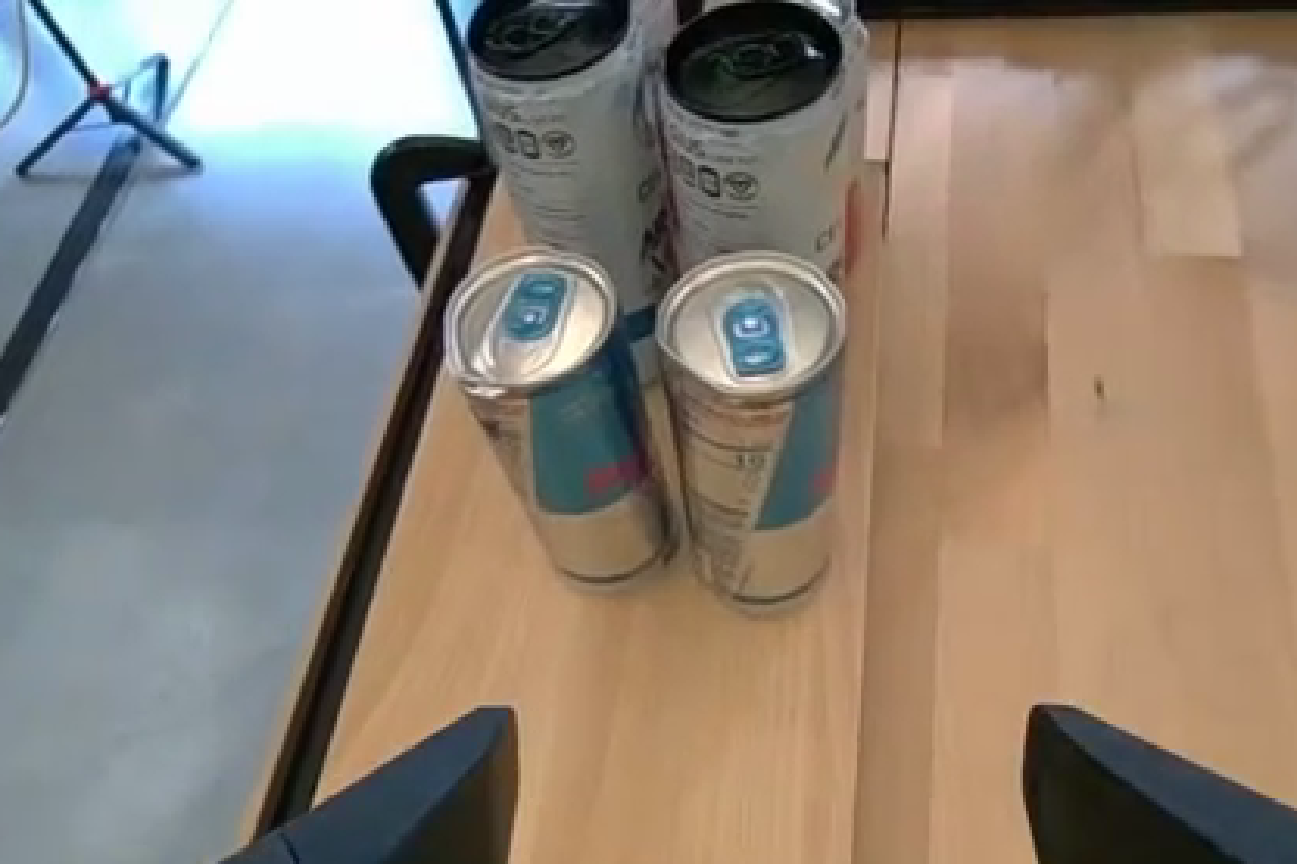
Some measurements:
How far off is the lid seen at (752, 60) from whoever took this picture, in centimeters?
30.2 cm.
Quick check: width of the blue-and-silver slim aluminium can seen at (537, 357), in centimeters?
4.8 cm.
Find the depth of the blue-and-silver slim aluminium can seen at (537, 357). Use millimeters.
287 mm.
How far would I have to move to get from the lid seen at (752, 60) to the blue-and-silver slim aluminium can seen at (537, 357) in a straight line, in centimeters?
11.3 cm.
